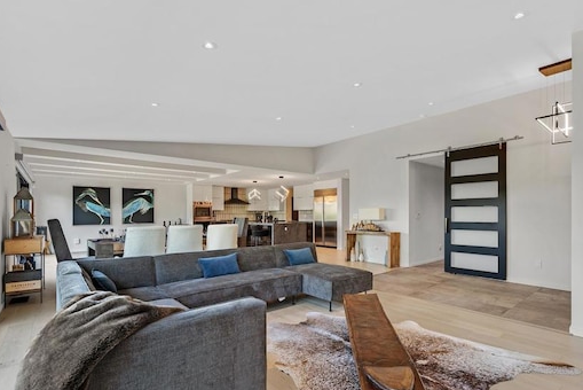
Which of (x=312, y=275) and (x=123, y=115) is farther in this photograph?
(x=123, y=115)

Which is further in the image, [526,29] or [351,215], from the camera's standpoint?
[351,215]

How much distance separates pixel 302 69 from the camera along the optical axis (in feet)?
12.3

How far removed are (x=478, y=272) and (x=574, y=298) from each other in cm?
266

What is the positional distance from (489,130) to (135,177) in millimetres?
9275

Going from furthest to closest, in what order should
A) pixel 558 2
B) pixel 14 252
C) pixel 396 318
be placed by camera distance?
pixel 14 252 > pixel 396 318 > pixel 558 2

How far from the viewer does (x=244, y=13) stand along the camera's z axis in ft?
8.69

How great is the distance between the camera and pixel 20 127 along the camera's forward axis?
504 centimetres

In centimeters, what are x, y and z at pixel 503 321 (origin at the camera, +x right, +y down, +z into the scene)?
(236, 141, 333)

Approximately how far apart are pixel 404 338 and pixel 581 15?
338cm

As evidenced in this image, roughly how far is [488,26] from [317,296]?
11.0 ft

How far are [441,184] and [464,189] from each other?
178 cm

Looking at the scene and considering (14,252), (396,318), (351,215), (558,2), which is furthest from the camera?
(351,215)

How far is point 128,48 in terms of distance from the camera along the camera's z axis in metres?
3.02

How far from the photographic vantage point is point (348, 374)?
7.40 feet

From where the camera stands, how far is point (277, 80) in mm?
4041

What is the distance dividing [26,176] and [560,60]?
10597 millimetres

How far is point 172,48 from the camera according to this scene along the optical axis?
3095 millimetres

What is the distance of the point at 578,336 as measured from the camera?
114 inches

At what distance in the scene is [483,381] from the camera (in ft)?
6.99

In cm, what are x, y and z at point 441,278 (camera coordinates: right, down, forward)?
(273, 151, 552)

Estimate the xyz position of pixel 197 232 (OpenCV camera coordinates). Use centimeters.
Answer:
(-145, 60, 501)

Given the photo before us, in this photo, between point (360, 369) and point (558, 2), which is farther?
point (558, 2)
